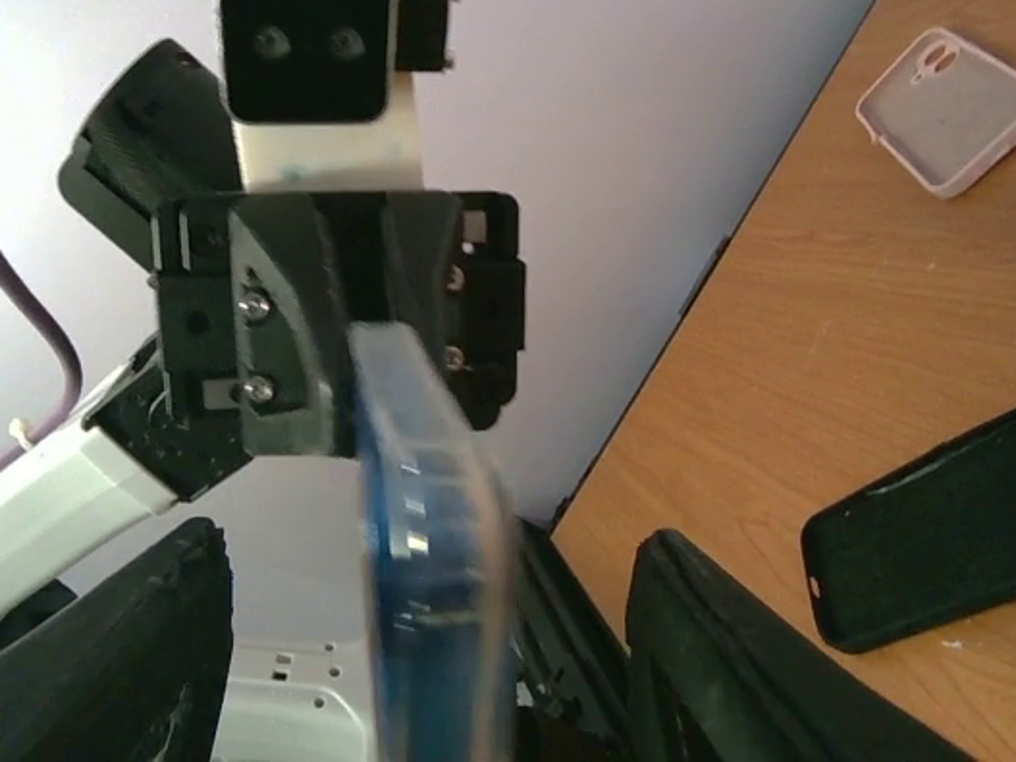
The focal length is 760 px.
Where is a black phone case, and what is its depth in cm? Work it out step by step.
Pixel: (935, 544)
Opposite edges: (909, 464), (967, 614)
Size in pixels = sqrt((967 - 909)**2 + (614 - 464)**2) = 161 px
Physical size ~ 7.7 cm
Depth = focal length * physical size / size in pixels = 760 * 7.7 / 161 = 36.3 cm
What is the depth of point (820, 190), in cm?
57.1
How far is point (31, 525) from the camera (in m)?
0.343
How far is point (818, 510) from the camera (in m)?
0.422
